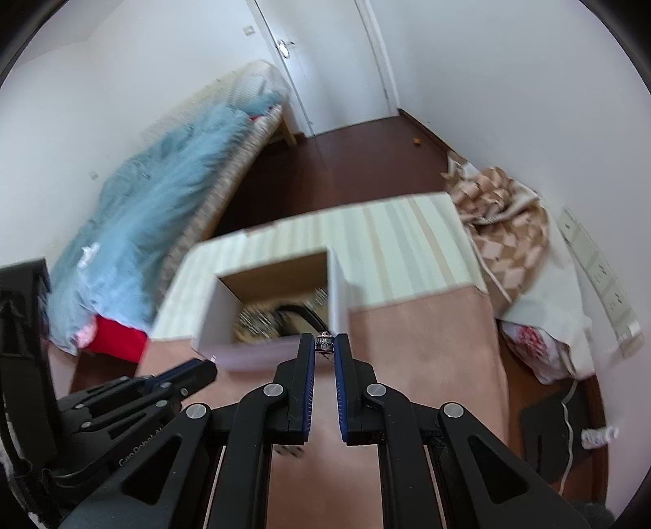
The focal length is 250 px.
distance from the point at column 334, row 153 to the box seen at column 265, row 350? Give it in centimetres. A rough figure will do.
180 cm

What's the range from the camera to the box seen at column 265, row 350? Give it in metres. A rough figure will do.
0.25 m

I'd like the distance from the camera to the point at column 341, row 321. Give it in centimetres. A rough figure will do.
26 cm

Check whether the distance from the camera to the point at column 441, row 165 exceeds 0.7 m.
Yep

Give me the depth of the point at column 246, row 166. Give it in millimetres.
1065 mm

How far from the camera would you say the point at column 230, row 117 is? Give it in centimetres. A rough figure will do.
124 cm

